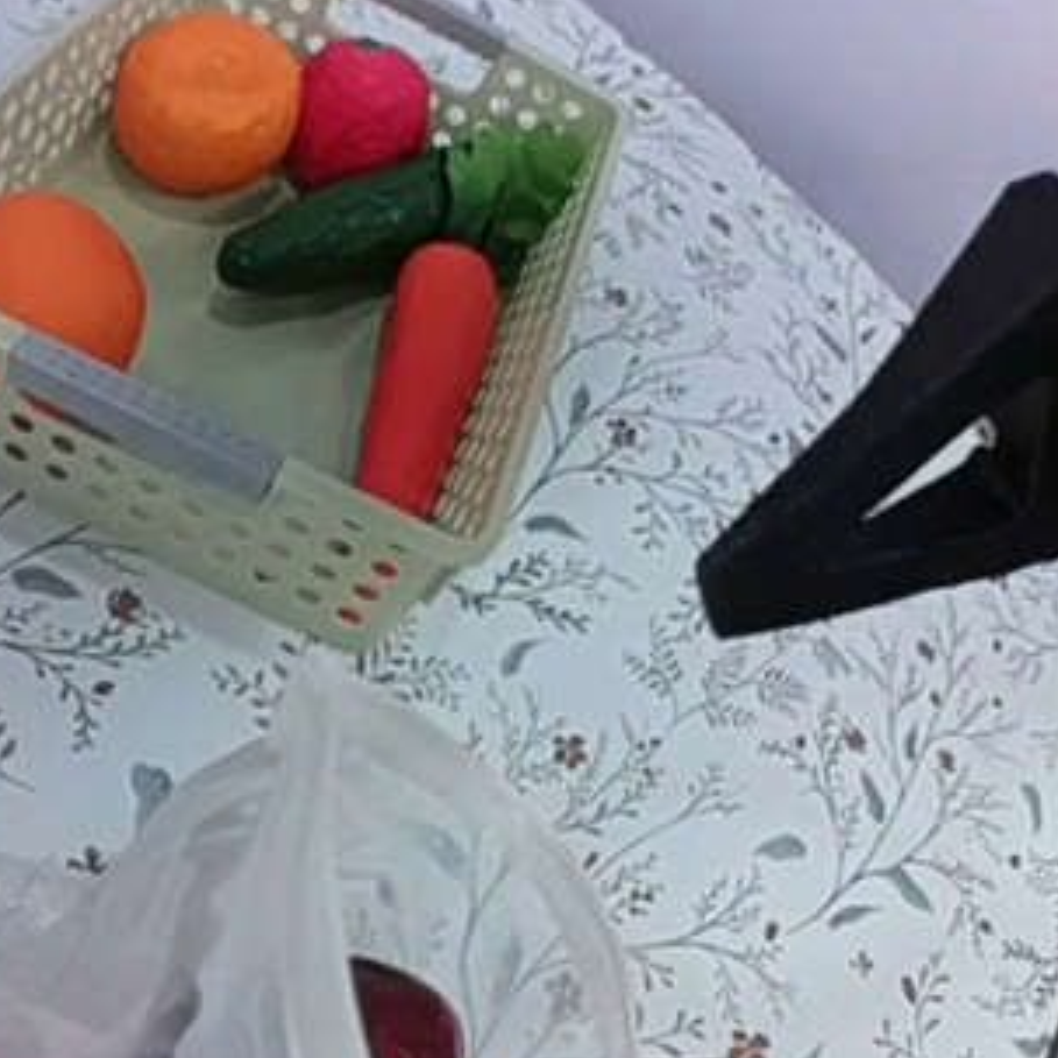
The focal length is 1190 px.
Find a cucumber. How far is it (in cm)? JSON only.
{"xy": [350, 235], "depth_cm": 44.0}
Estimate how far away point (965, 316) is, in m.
0.145
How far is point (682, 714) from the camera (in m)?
0.449
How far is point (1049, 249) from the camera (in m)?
0.142
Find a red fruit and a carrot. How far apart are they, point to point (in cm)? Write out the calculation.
Red fruit: pixel (364, 96), depth ≈ 45.7 cm
Carrot: pixel (445, 316), depth ≈ 43.4 cm
Difference in the image plane ≈ 11.0 cm
Depth difference = 45.7 - 43.4 = 2.3 cm
Total distance = √(difference in the image plane² + depth difference²) = √(11.0² + 2.3²) = 11.2 cm
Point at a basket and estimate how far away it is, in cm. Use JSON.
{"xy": [211, 455], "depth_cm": 30.7}
